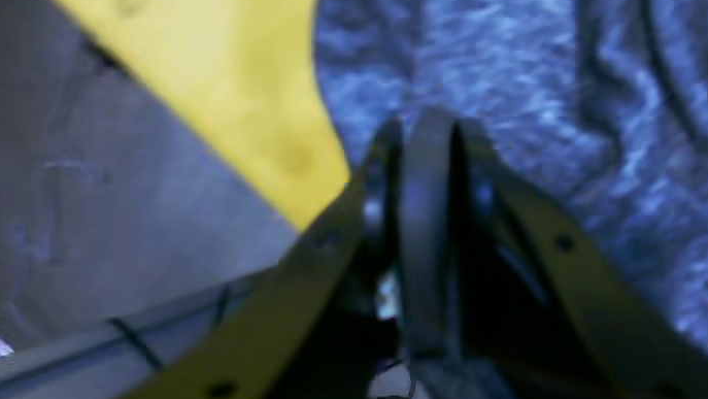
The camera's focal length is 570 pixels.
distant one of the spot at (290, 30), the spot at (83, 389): The spot at (83, 389).
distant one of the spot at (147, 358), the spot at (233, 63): The spot at (147, 358).
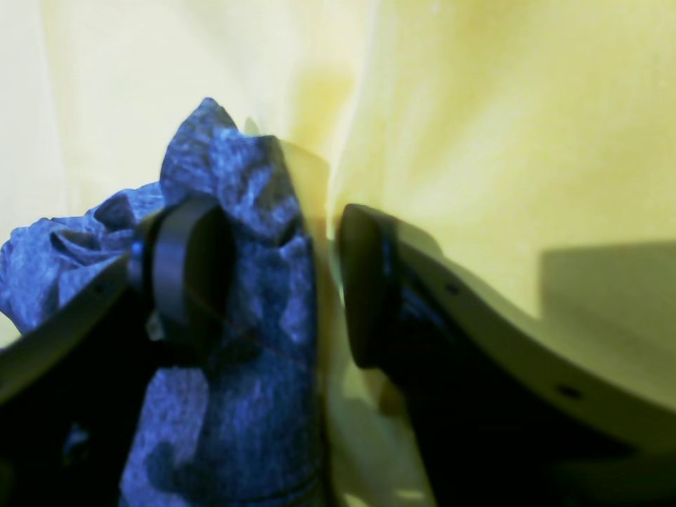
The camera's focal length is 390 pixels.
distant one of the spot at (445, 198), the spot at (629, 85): The spot at (445, 198).
